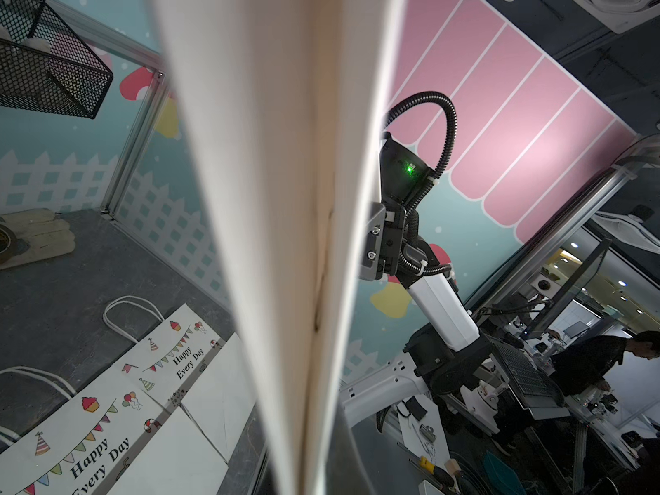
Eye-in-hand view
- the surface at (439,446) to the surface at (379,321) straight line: 47 cm
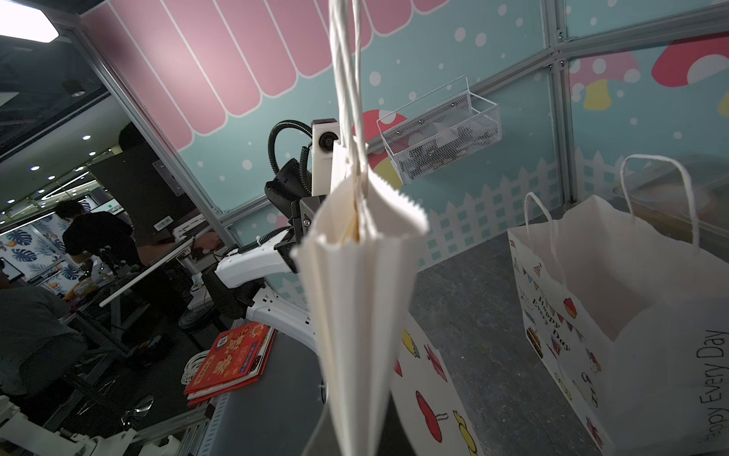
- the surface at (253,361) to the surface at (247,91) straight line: 73 cm
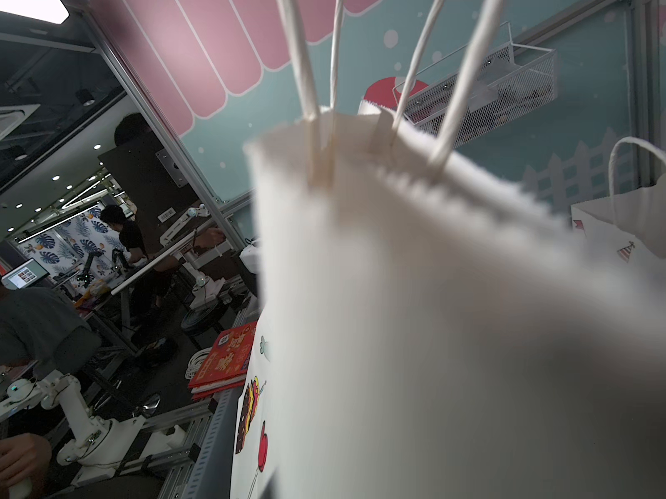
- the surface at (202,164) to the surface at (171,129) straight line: 11 cm
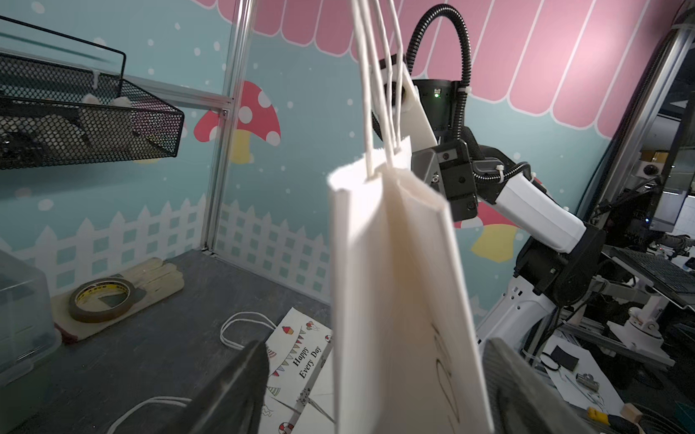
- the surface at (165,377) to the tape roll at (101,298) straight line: 24 cm
